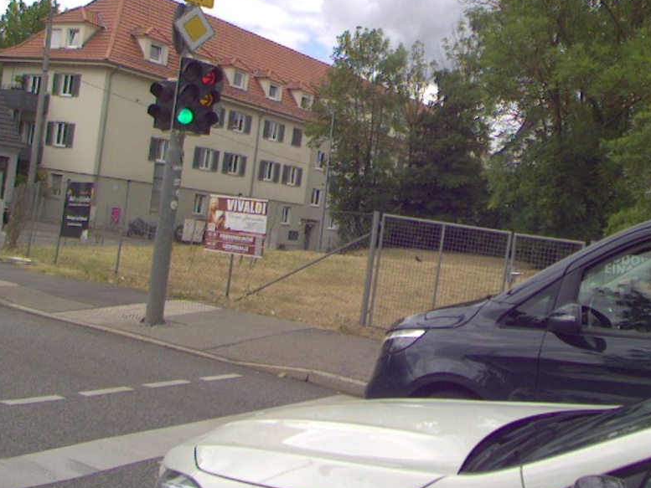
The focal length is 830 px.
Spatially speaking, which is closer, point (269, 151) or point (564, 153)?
point (564, 153)

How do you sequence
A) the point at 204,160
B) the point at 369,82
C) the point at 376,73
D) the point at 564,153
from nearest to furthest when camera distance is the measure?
the point at 564,153 → the point at 369,82 → the point at 376,73 → the point at 204,160

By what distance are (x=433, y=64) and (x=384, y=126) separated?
5.62 metres

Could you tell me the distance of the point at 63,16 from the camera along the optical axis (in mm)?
51714

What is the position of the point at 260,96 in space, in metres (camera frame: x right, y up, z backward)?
(-4.60, 10.25, -60.03)

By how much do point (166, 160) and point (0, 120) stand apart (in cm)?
1088

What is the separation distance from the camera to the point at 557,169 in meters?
25.9

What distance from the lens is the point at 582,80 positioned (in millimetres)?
20784

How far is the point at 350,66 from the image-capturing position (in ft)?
137

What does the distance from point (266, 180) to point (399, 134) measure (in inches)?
619

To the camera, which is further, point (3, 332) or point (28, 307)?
point (28, 307)

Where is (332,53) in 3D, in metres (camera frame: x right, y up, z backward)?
(0.40, 9.43, -42.25)

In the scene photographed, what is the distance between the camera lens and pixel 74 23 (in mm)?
50588

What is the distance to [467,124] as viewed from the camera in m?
44.0

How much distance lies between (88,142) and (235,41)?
17344 mm

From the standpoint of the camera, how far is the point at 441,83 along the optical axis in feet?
124

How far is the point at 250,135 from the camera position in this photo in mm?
58991

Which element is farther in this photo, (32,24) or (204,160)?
(32,24)

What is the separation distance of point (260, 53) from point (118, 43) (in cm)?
1625

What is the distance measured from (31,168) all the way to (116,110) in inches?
257

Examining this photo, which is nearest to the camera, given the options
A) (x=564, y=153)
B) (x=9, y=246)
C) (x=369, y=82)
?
(x=9, y=246)

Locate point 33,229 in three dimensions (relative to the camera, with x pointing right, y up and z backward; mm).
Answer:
(-5891, 280, -17349)

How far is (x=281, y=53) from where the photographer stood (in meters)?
66.8
